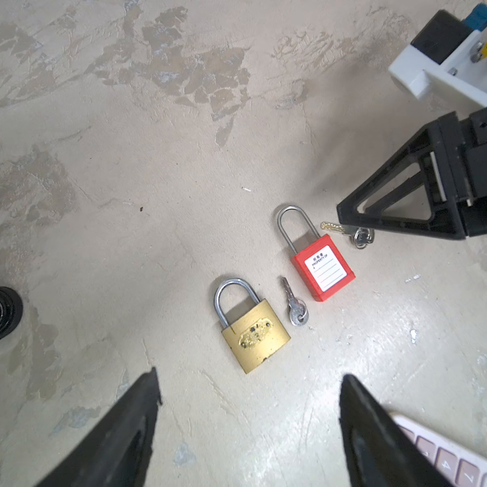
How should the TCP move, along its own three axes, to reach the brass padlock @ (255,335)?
Right 0.7cm, then down 8.8cm, then forward 11.0cm.
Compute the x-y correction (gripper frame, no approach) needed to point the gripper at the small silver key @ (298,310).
Right 4.8cm, then down 8.3cm.
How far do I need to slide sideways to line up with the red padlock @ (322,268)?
Right 6.8cm.
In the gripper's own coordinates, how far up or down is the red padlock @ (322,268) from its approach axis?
Down 4.6cm.
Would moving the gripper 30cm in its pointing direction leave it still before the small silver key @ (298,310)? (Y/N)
N.
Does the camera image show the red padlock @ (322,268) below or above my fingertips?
Above.
